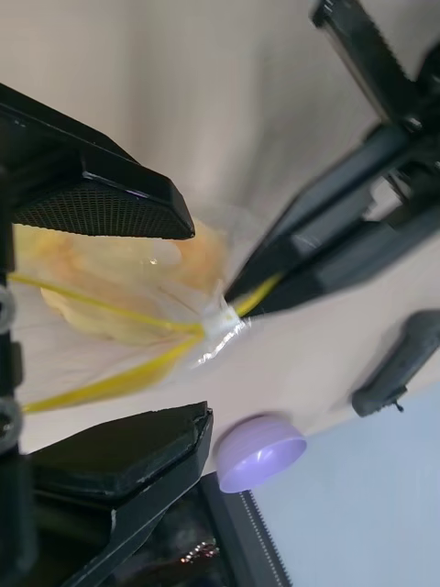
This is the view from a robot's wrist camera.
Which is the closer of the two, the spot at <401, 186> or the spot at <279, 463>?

The spot at <401, 186> is nearer the lens.

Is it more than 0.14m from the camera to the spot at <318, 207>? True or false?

False

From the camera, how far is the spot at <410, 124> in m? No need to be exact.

It's about 0.11m away.

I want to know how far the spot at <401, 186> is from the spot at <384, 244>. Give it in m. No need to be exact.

It comes to 0.03m.

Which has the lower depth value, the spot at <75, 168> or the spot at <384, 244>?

The spot at <75, 168> is closer to the camera.

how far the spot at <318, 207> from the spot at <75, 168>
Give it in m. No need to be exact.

roughly 0.07m

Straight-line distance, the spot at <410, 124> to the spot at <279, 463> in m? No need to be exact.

Just about 0.49m.

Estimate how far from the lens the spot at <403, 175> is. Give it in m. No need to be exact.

Roughly 0.12m.

